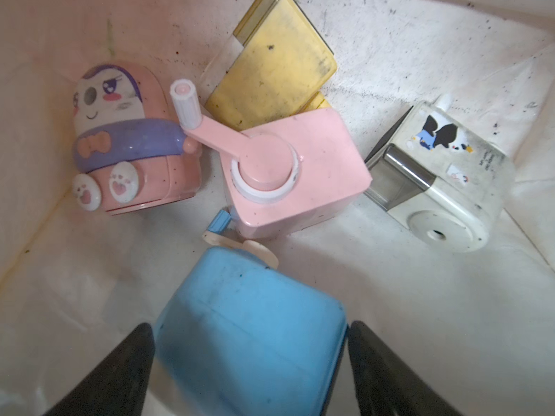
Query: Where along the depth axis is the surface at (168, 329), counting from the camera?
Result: 9.2 centimeters
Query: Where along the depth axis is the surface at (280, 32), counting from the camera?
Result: 13.8 centimeters
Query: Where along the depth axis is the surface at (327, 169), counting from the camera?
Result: 13.8 centimeters
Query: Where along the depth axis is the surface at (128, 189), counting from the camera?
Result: 11.0 centimeters
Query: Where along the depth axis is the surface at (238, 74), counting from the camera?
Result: 14.8 centimeters
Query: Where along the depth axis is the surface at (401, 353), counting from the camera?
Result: 17.1 centimeters
